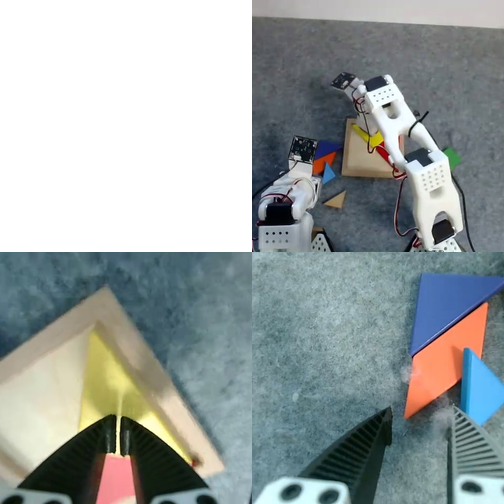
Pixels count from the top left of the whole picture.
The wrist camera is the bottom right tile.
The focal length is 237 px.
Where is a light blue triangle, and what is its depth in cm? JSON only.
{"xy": [481, 390], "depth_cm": 11.5}
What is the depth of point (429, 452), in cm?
13.1
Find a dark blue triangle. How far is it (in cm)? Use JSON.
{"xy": [450, 301], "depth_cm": 12.7}
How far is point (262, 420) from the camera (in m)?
0.151
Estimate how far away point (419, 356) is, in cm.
12.7
